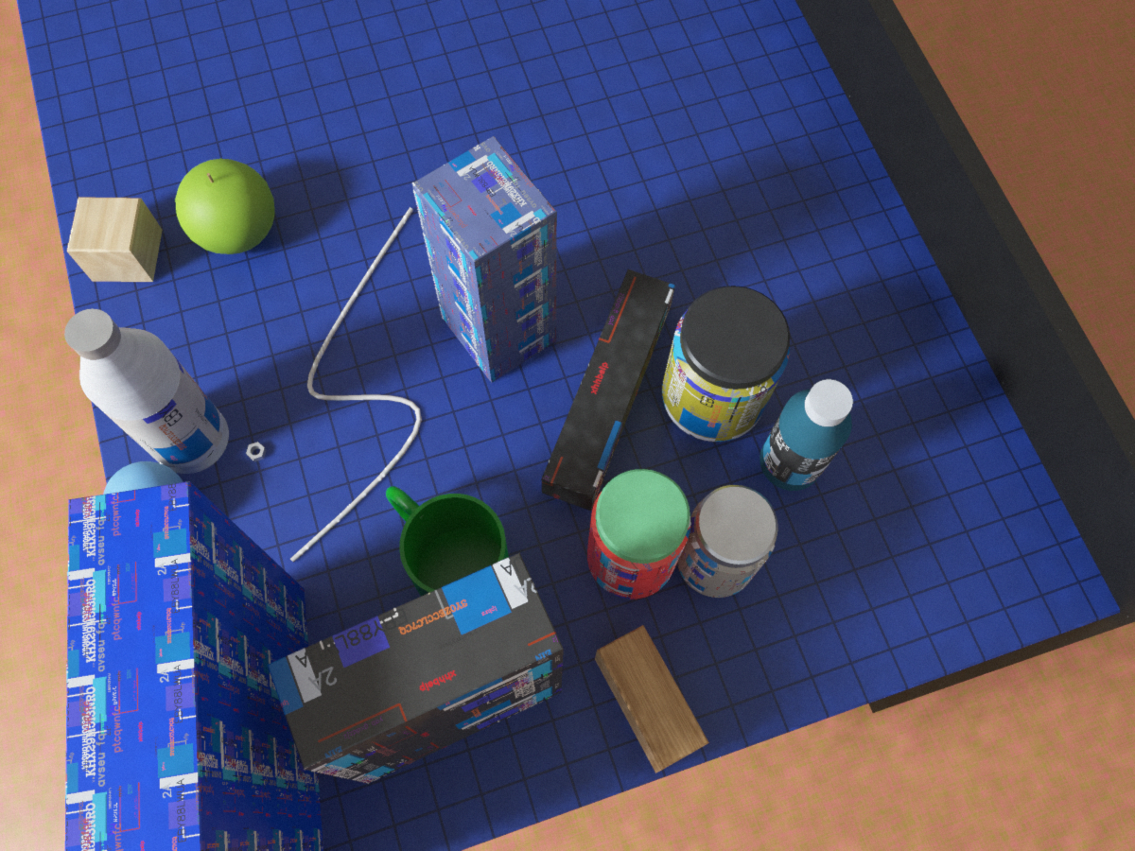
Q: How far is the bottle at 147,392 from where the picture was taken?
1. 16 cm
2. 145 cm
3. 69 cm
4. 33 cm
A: 3
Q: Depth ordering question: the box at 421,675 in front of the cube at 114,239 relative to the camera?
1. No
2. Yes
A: 2
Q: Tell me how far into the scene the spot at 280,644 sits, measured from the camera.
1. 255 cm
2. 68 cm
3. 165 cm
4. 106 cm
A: 2
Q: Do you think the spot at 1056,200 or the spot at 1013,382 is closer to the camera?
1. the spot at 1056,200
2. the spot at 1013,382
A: 2
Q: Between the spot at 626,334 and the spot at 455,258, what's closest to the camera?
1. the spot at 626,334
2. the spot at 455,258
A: 2
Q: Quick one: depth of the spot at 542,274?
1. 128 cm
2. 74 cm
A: 2
